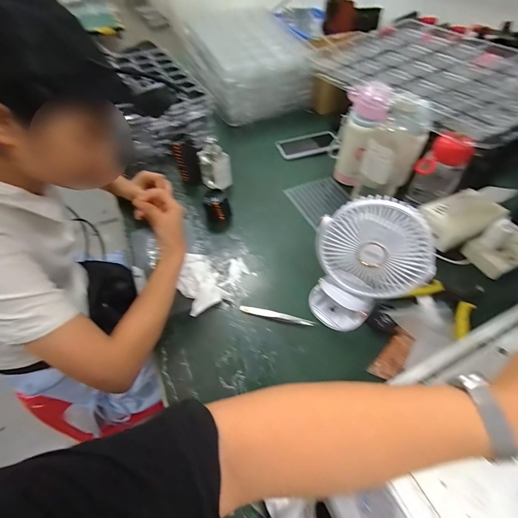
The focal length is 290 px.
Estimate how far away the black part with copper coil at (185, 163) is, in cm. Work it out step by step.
Edge pixels: (179, 140), (195, 185)
Physical size across the view ≈ 11.6 cm
Apparent size = √((195 − 179)² + (185 − 140)²) = 48 px
Distance = focal length × physical size / apparent size = 290 × 11.6 / 48 = 70.1 cm
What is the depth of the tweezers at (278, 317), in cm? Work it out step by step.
Edge pixels: (239, 307), (315, 325)
Physical size across the view ≈ 13.3 cm
Apparent size = √((315 − 239)² + (325 − 307)²) = 78 px
Distance = focal length × physical size / apparent size = 290 × 13.3 / 78 = 49.4 cm
